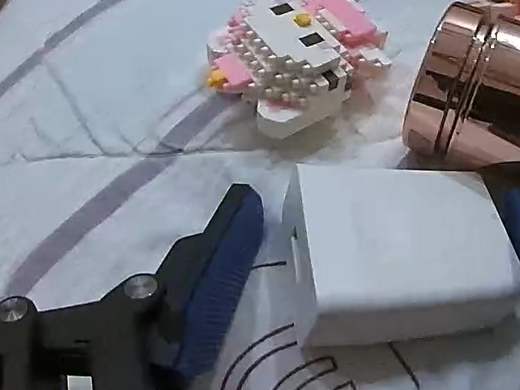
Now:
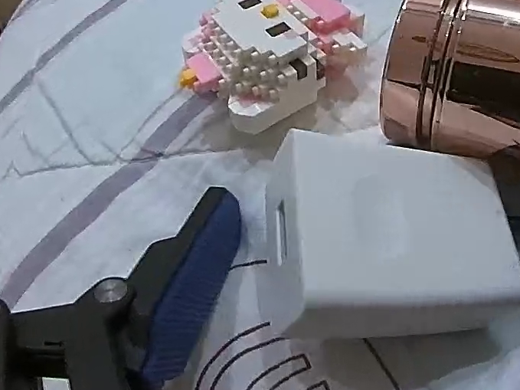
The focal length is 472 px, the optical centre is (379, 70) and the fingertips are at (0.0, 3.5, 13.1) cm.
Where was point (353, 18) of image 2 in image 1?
[377, 34]
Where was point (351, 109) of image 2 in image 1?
[370, 122]
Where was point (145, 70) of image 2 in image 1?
[161, 64]
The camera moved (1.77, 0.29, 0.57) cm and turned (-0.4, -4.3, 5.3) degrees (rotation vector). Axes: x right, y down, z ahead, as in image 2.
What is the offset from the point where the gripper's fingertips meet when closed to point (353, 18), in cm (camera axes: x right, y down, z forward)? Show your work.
In image 1: (377, 34)
Lens distortion: small
Corrected for the turn = (377, 34) rotated by (0.4, 4.3, -5.3) degrees = (409, 29)
Shift in x = 409 - 353 = 56 px
Pixels from centre = 409 - 379 = 30 px
Depth = (focal length * move right - pixels from centre * move ahead) / shift = (472 * 1.77 - 30 * 0.57) / 56 = (835.44 - 17.1) / 56 = 818.34 / 56 = 14.6 cm
Right of the camera = (x - centre x) * depth / focal length = (353 - 379) * 14.6 / 472 = -0.8 cm
Down from the camera = (y - centre y) * depth / focal length = (18 - 70) * 14.6 / 472 = -1.6 cm
Offset = (right, down, depth) - fingertips = (-0.8, -1.6, 14.6) - (0.0, 3.5, 13.1) = (-0.8, -5.1, 1.5) cm
Would closing now pinch that exact spot? no
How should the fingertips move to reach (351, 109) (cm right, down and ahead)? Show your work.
In image 1: (370, 122)
Lens distortion: small
Corrected for the turn = (370, 122) rotated by (0.4, 4.3, -5.3) degrees = (410, 118)
Shift in x = 410 - 351 = 59 px
Pixels from centre = 410 - 379 = 31 px
Depth = (focal length * move right - pixels from centre * move ahead) / shift = (472 * 1.77 - 31 * 0.57) / 59 = (835.44 - 17.67) / 59 = 817.77 / 59 = 13.9 cm
Right of the camera = (x - centre x) * depth / focal length = (351 - 379) * 13.9 / 472 = -0.8 cm
Down from the camera = (y - centre y) * depth / focal length = (109 - 70) * 13.9 / 472 = 1.1 cm
Offset = (right, down, depth) - fingertips = (-0.8, 1.1, 13.9) - (0.0, 3.5, 13.1) = (-0.8, -2.4, 0.8) cm
Would closing now pinch that exact spot? no
